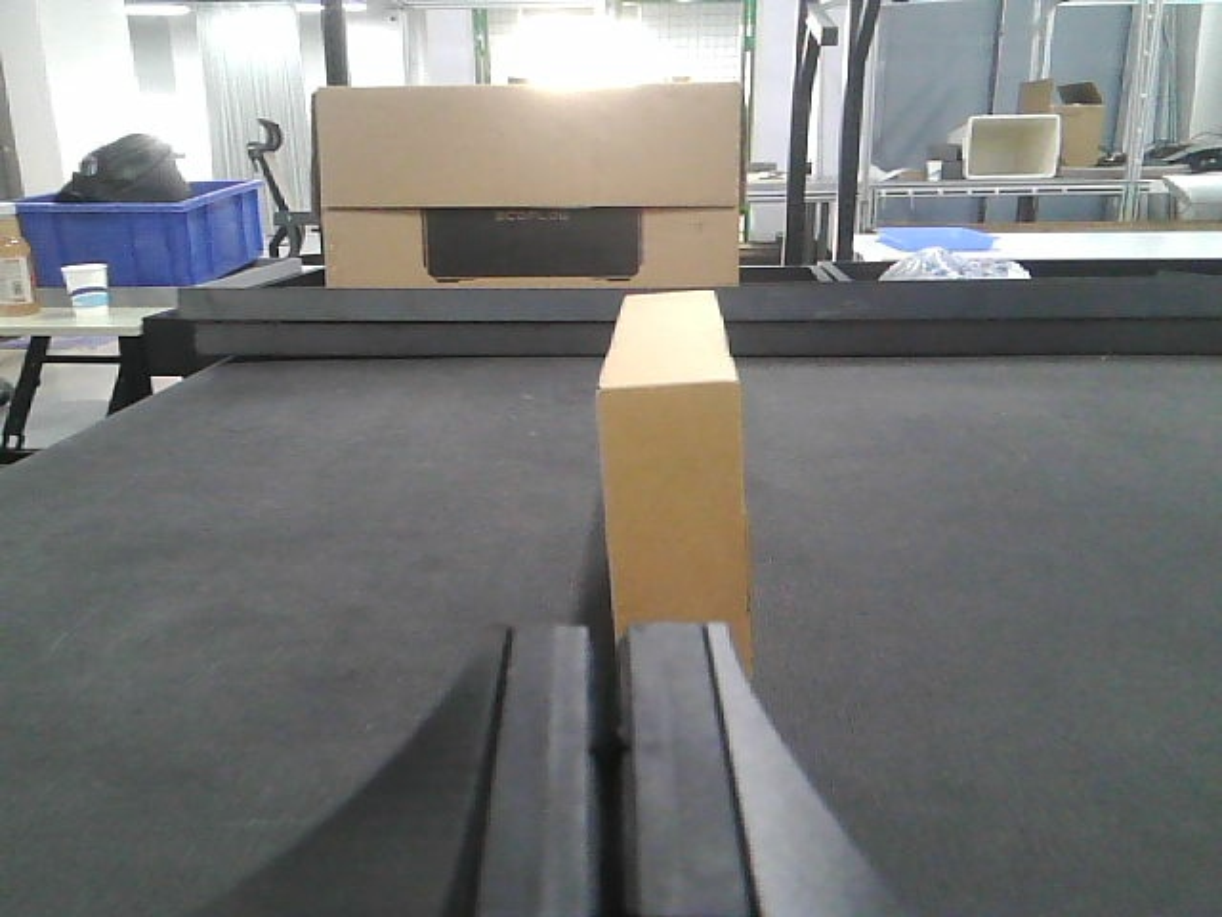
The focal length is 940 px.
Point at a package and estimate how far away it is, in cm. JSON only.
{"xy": [669, 478], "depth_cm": 35.7}
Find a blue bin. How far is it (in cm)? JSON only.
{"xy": [144, 230], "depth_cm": 176.5}
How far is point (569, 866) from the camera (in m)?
0.077
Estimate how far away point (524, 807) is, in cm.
8.3
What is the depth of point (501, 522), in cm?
61.4
